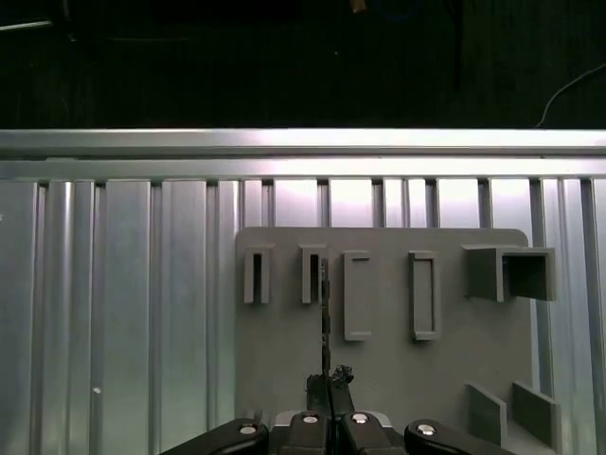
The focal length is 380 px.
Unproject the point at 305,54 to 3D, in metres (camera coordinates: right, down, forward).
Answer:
(0.010, -0.514, 1.079)

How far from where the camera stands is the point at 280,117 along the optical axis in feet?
3.475

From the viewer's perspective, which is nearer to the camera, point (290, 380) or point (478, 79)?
point (290, 380)

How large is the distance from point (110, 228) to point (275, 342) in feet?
0.457

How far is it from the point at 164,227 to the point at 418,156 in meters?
0.190

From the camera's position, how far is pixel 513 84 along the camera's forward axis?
43.88 inches

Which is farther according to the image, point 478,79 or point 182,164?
point 478,79

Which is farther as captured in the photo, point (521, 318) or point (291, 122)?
point (291, 122)

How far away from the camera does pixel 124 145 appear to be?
0.262 meters

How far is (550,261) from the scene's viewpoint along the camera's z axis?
0.228 meters

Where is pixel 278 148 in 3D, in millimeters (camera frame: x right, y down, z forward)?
(-16, -60, 269)

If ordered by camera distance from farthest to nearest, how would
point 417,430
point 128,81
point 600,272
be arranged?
point 128,81 > point 600,272 > point 417,430

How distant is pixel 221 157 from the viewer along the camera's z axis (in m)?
0.274

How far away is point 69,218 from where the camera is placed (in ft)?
0.852

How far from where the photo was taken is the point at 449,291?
261 mm

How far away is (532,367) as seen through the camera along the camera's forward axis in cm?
26.8

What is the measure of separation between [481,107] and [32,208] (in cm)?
116.1

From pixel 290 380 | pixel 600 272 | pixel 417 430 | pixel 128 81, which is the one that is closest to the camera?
pixel 417 430

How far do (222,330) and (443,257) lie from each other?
0.162m

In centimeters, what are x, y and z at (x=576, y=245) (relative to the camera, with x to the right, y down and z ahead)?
(20.4, 0.9, 27.5)

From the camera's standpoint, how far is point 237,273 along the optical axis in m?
0.259

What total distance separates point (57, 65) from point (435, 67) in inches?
42.76

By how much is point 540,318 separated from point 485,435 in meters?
0.095
